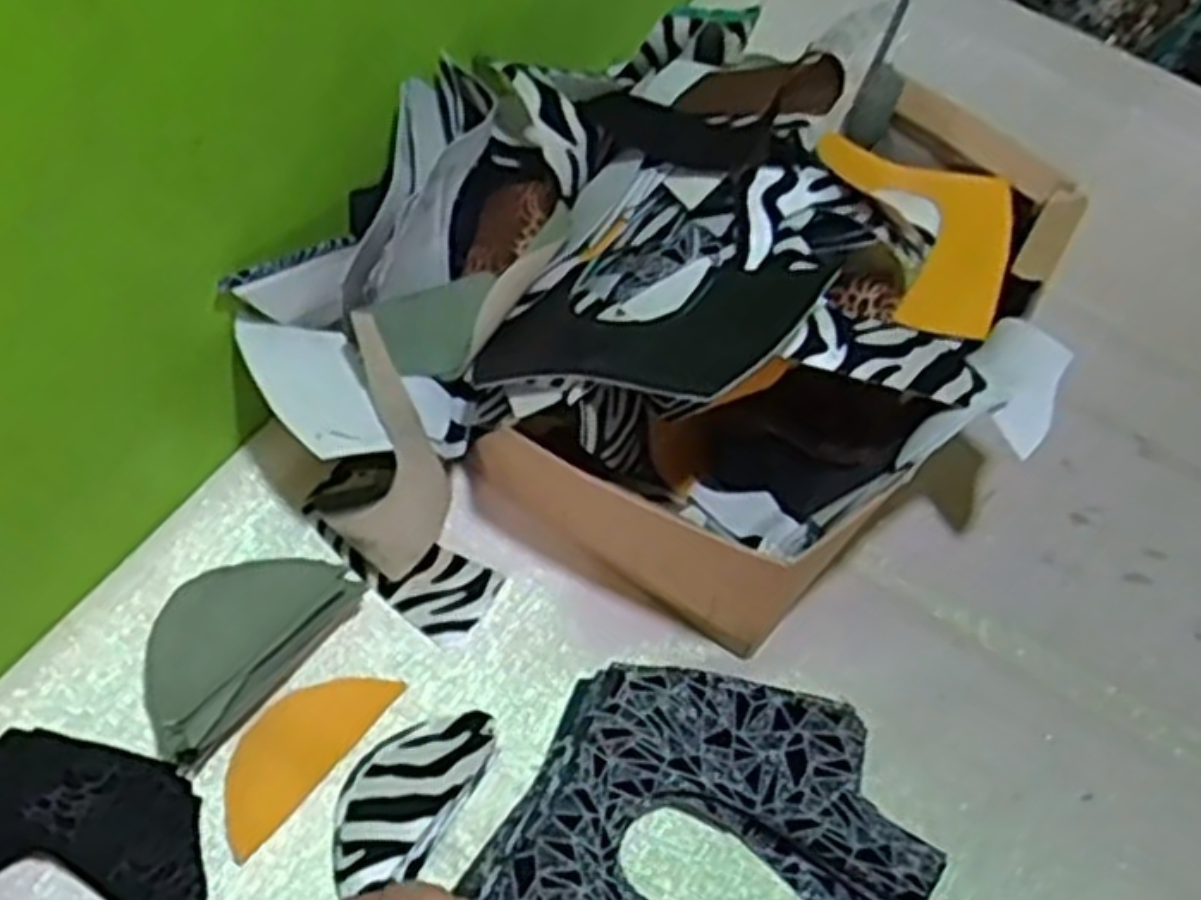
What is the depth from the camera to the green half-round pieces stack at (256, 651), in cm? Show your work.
Opposite edges: (156, 753), (342, 568)
True size parallel to the image plane ≈ 13.5 cm
Apparent size = √((342 − 156)² + (753 − 568)²) = 262 px
Focal length ≈ 1140 px
Depth = focal length × true size / apparent size = 1140 × 13.5 / 262 = 58.7 cm
